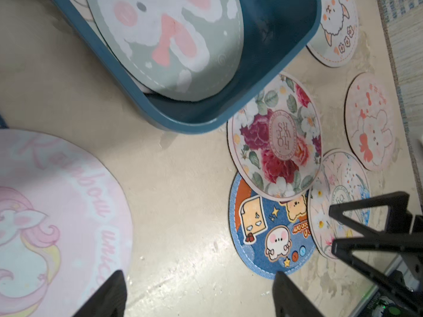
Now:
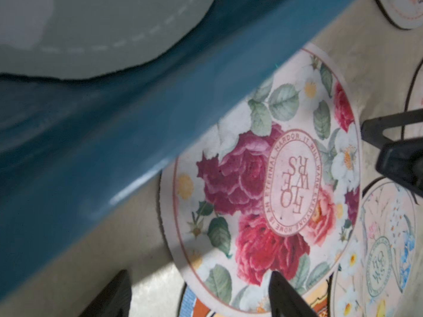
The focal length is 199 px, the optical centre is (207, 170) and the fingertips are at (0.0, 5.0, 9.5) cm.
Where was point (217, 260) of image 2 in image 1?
[255, 170]
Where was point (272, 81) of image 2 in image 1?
[264, 90]
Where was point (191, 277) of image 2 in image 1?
[245, 176]
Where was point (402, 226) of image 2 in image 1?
[356, 181]
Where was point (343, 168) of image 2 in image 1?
[308, 126]
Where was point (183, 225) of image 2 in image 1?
[239, 155]
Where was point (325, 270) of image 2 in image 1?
[310, 180]
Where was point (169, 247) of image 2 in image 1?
[235, 162]
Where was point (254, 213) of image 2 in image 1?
[267, 149]
